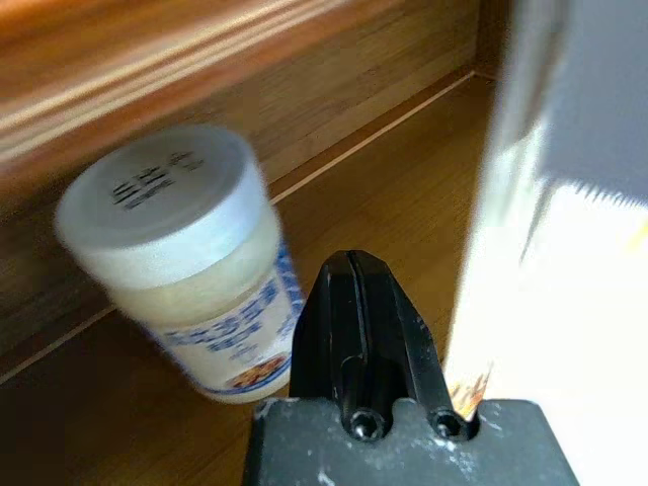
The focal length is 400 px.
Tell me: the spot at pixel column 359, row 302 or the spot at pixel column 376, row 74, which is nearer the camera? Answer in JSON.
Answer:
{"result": "spot at pixel column 359, row 302"}
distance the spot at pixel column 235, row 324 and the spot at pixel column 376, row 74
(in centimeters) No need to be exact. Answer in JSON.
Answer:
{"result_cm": 24}
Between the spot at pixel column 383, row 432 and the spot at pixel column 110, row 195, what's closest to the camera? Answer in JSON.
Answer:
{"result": "spot at pixel column 383, row 432"}
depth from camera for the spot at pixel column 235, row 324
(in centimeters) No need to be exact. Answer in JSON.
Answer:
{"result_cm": 14}
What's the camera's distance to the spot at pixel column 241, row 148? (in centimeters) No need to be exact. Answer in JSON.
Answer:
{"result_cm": 13}
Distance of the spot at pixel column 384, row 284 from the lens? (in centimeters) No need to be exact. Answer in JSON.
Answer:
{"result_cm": 9}
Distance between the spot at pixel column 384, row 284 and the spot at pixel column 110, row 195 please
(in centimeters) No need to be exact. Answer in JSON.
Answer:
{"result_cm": 9}
